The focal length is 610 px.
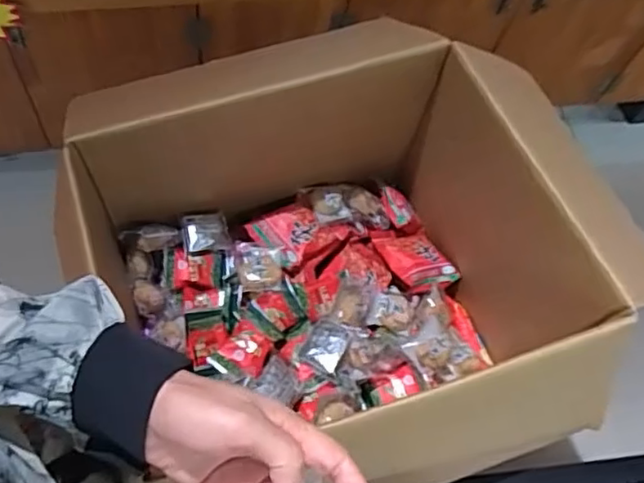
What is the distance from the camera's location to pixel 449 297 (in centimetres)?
80.3

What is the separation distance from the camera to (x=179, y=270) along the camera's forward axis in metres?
0.71

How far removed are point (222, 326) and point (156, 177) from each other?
18.0cm

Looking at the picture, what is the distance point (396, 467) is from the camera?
53.4cm

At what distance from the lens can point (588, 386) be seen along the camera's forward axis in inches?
21.89

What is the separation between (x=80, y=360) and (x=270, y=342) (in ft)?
1.16

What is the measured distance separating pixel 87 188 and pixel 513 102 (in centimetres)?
44.5

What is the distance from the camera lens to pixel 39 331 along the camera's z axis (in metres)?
0.33

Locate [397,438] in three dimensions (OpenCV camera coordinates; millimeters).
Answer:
(55, 150, 503)

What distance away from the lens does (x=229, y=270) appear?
741 mm

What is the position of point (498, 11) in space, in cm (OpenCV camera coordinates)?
(36.3, -48.2, 128.2)

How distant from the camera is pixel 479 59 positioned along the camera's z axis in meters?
0.64

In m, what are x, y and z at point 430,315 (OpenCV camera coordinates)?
(0.122, 0.082, 0.746)

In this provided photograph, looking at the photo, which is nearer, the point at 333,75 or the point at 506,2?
the point at 333,75

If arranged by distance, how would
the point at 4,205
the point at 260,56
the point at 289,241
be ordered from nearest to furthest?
1. the point at 260,56
2. the point at 289,241
3. the point at 4,205

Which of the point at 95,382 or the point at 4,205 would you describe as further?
the point at 4,205

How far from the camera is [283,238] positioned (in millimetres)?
752

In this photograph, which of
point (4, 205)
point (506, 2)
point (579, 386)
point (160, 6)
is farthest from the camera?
point (4, 205)

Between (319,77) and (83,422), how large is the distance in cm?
38.6

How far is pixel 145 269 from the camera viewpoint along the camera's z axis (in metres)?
0.72

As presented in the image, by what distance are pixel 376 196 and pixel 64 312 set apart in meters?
0.53

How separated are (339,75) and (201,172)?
194mm

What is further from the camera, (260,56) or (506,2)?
(506,2)
